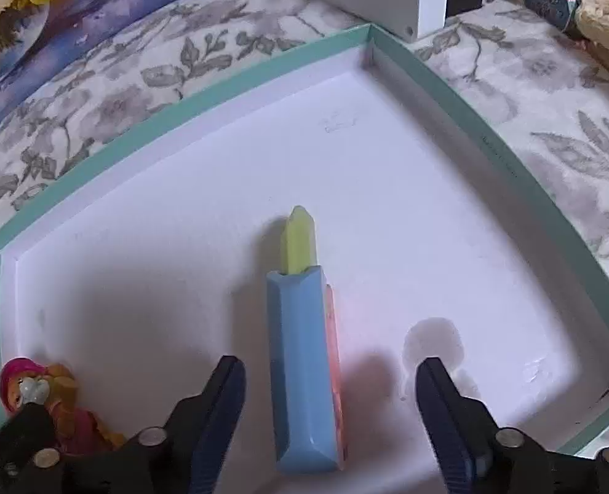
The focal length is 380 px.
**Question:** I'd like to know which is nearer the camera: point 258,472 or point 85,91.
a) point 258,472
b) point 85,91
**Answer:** a) point 258,472

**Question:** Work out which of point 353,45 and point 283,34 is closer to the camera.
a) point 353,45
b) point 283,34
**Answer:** a) point 353,45

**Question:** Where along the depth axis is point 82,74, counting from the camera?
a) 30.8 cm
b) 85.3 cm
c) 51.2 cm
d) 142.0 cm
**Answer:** a) 30.8 cm

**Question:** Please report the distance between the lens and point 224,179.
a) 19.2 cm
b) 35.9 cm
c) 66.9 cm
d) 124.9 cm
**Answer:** a) 19.2 cm

